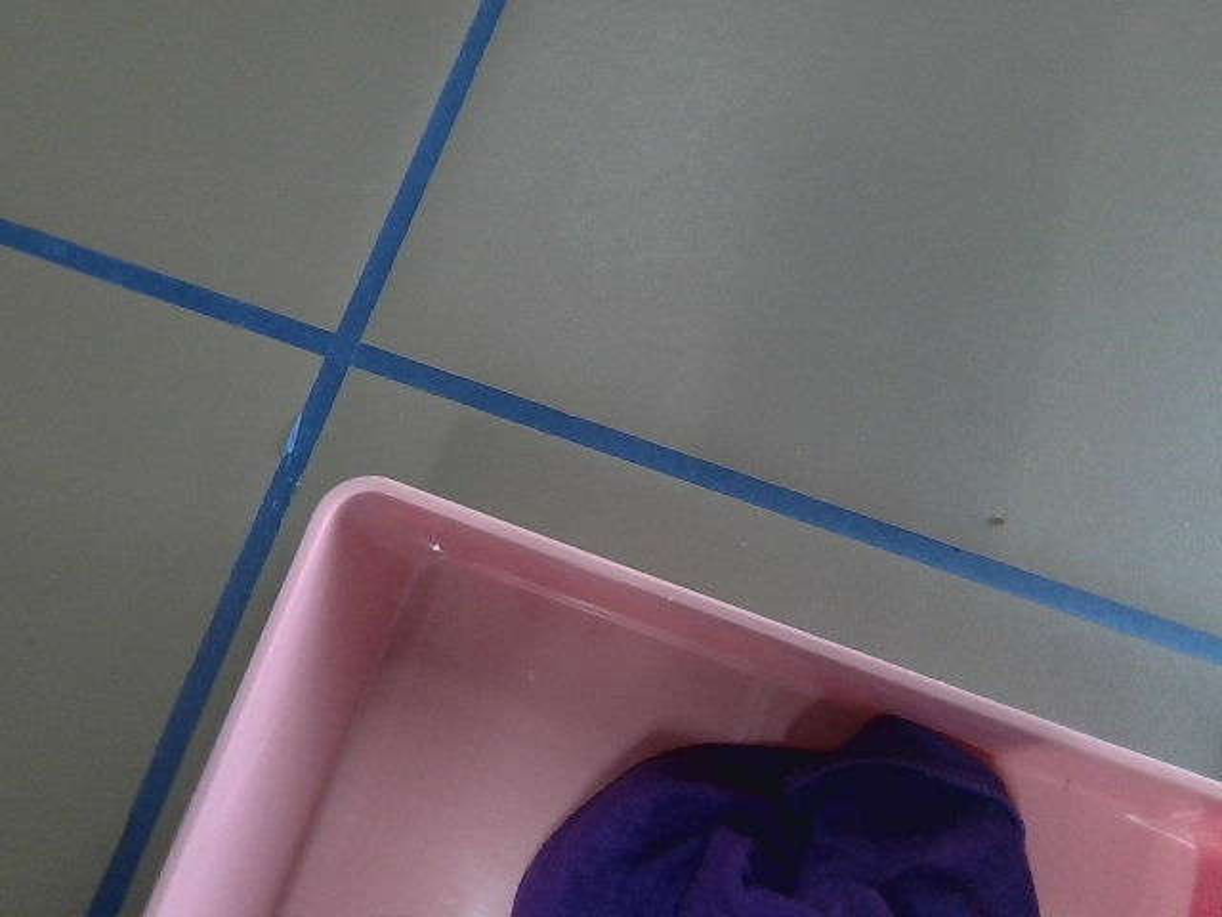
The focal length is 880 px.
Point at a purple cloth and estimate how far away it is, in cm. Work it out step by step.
Pixel: (802, 831)
Edges: (569, 816), (1018, 816)
Apparent size = 1018 - 569 = 449 px
Real size: about 15.4 cm
Depth = focal length * real size / apparent size = 880 * 15.4 / 449 = 30.2 cm
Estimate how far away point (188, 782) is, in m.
0.312
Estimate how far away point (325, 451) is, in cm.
33.6
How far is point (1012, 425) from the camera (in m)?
0.351
